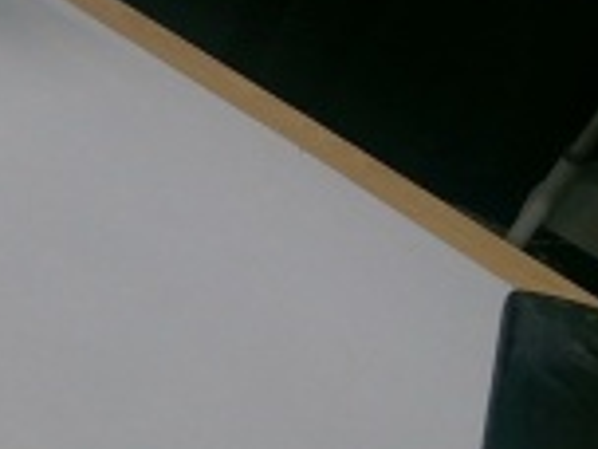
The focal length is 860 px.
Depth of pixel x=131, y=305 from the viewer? I'd say 12.2 in.
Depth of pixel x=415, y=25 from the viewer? I'd say 76.2 in.
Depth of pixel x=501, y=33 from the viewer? I'd say 76.6 in.
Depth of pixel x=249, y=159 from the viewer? I'd say 18.0 in.
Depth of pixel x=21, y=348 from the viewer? I'd say 10.5 in.
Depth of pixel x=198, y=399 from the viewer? I'd say 11.2 in.
